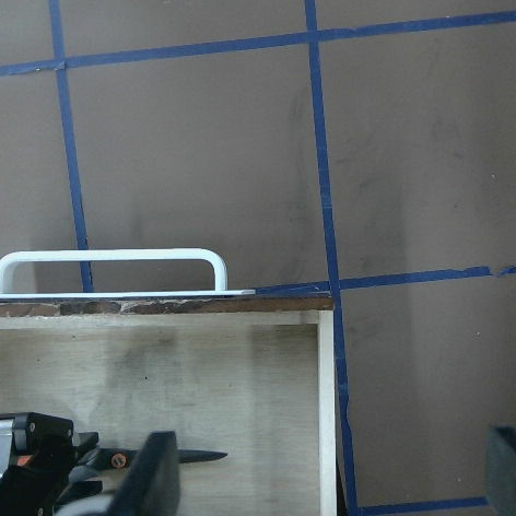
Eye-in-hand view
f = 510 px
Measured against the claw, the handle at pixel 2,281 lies left.
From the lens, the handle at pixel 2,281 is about 367 mm away.
